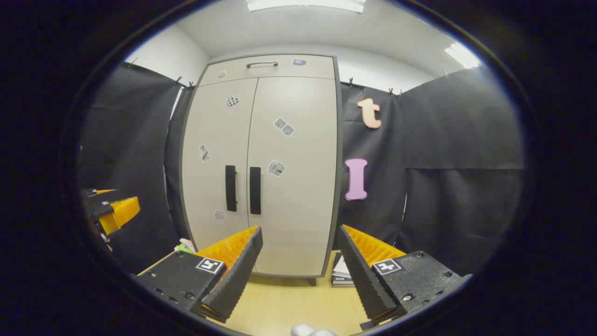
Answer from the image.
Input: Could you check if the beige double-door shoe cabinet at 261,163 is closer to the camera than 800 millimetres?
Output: Yes.
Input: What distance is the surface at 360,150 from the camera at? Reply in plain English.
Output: About 955 millimetres from the camera.
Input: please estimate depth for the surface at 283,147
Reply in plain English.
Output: The surface at 283,147 sits about 404 millimetres away.
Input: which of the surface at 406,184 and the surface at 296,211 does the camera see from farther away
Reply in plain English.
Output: The surface at 406,184.
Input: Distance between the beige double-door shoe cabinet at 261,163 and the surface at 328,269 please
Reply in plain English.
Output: It's about 688 millimetres.
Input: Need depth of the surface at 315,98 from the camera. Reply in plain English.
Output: About 396 millimetres from the camera.
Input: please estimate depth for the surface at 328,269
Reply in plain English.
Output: About 616 millimetres.
